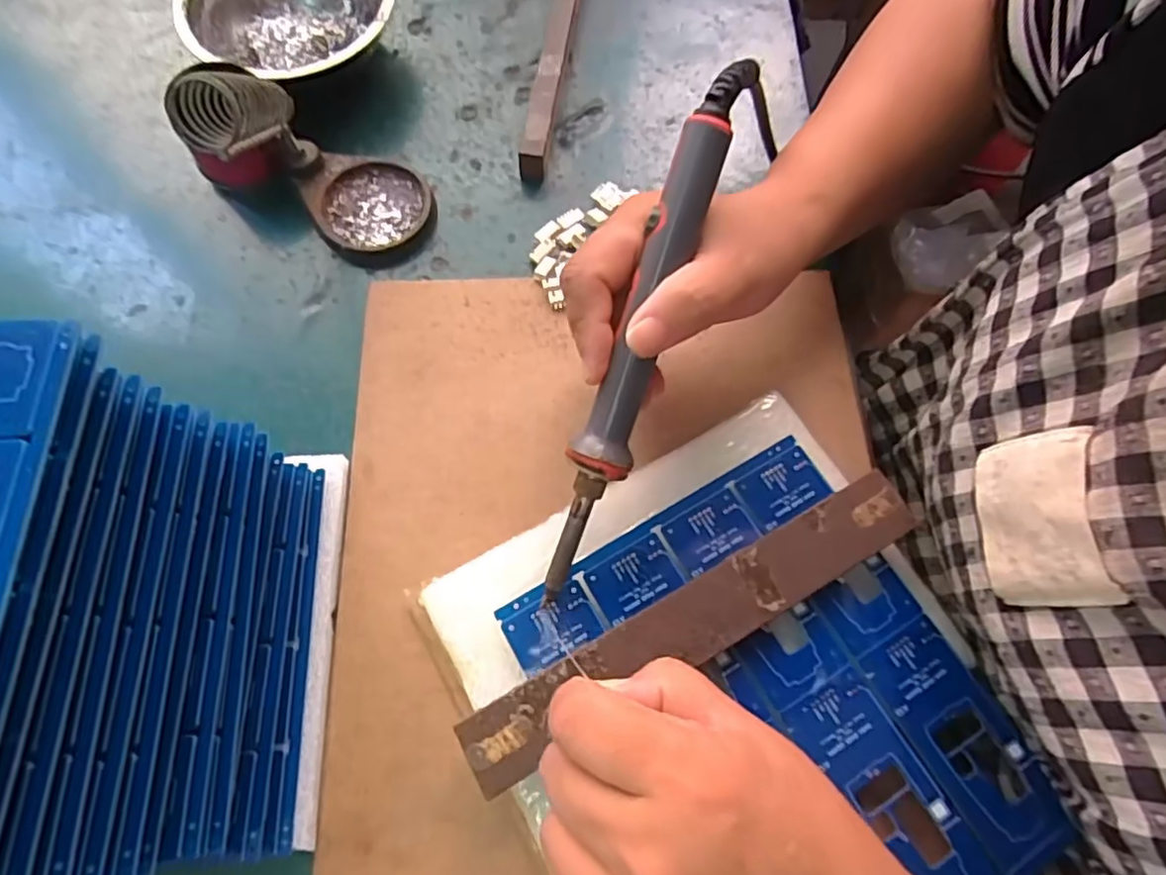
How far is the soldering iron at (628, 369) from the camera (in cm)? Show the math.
Edges: (763, 92), (545, 577)
True size parallel to the image plane ≈ 20.7 cm
Size in pixels = √((763 − 545)² + (577 − 92)²) = 532 px
Focal length ≈ 620 px
Depth = focal length × true size ÷ size in pixels = 620 × 20.7 ÷ 532 = 24.1 cm
